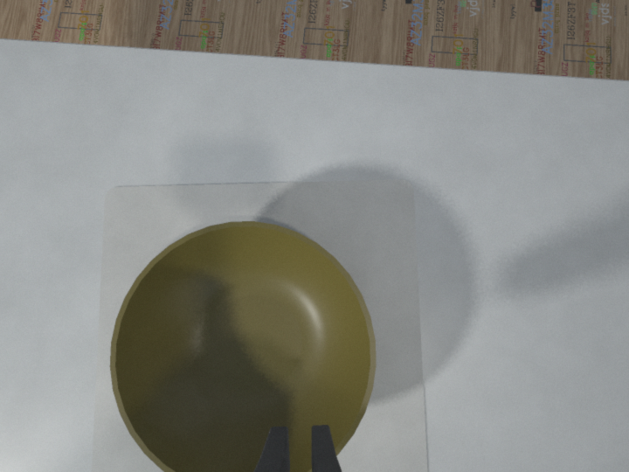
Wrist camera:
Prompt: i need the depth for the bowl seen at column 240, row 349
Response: Approx. 243 millimeters

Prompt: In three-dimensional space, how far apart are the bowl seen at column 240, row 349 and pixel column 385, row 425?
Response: Approx. 100 millimeters

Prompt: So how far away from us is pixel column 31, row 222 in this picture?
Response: Approx. 263 millimeters

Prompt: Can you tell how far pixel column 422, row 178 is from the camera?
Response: Approx. 257 millimeters

